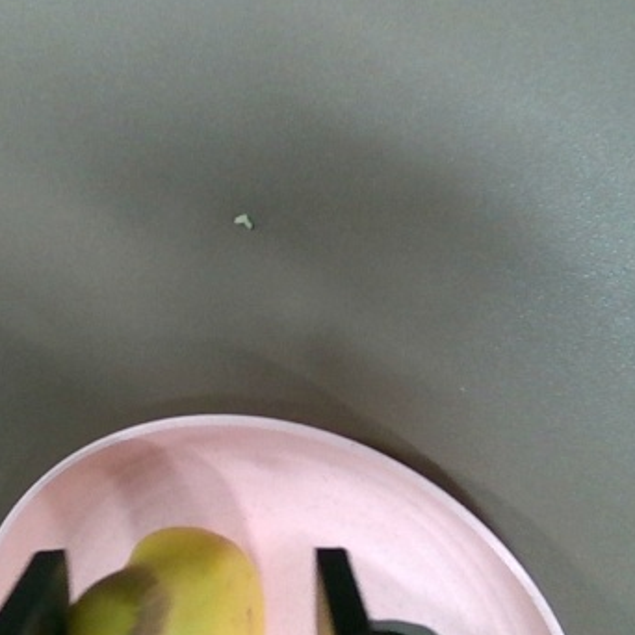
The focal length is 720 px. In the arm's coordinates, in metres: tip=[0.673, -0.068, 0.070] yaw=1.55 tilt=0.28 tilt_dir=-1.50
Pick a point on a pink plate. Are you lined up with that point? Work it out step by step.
Pink plate: at (290, 489)
Going straight down, the gripper lands at: (253, 499)
Offset right in the image ~ 0.012 m
Offset up in the image ~ 0.005 m
Image right, in the arm's axes = (cos(yaw), sin(yaw)) = (cos(1.55), sin(1.55)) = (0.021, 1.000)
Image up, in the arm's axes = (-sin(yaw), cos(yaw)) = (-1.000, 0.021)
Move = offset right * image right + offset up * image up = 0.012 * (0.021, 1.000) + 0.005 * (-1.000, 0.021) = (-0.005, 0.012) m
Target = tip + move = (0.673, -0.068) + (-0.005, 0.012) = (0.668, -0.056) m
Length of the move = sqrt((-0.005)**2 + 0.012**2) = 0.013 m
Lined up (within 0.02 m)? 0.013 < 0.02, so yes
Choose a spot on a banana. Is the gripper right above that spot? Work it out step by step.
Banana: at (182, 609)
Going straight down, the gripper lands at: (253, 499)
Offset right in the image ~ -0.007 m
Offset up in the image ~ -0.012 m
Image right, in the arm's axes = (cos(yaw), sin(yaw)) = (cos(1.55), sin(1.55)) = (0.021, 1.000)
Image up, in the arm's axes = (-sin(yaw), cos(yaw)) = (-1.000, 0.021)
Move = offset right * image right + offset up * image up = -0.007 * (0.021, 1.000) + (-0.012) * (-1.000, 0.021) = (0.012, -0.007) m
Target = tip + move = (0.673, -0.068) + (0.012, -0.007) = (0.685, -0.075) m
Length of the move = sqrt(0.012**2 + (-0.007)**2) = 0.014 m
Lined up (within 0.02 m)? 0.014 < 0.02, so yes
